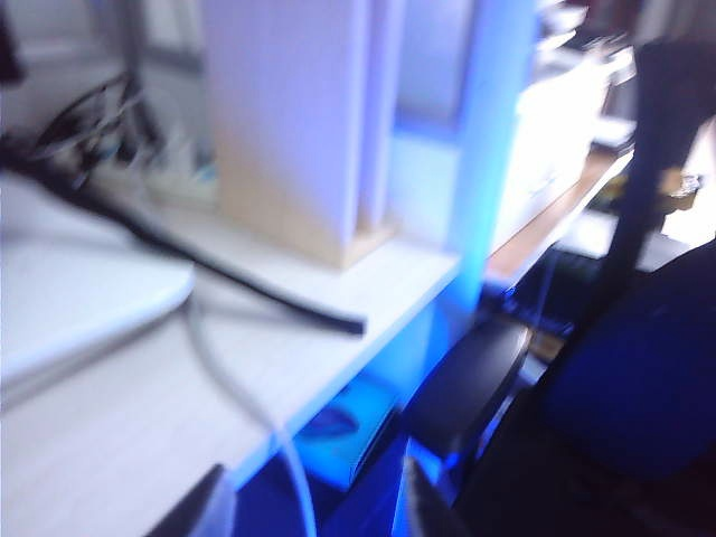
viewer distance to the surface at (622, 357): 0.65 metres
the surface at (477, 58) range from camera: 0.51 metres
the surface at (78, 376) distance from lens: 0.41 metres
camera depth of the surface at (311, 308): 0.48 metres
the surface at (399, 238) depth (from camera): 0.65 metres
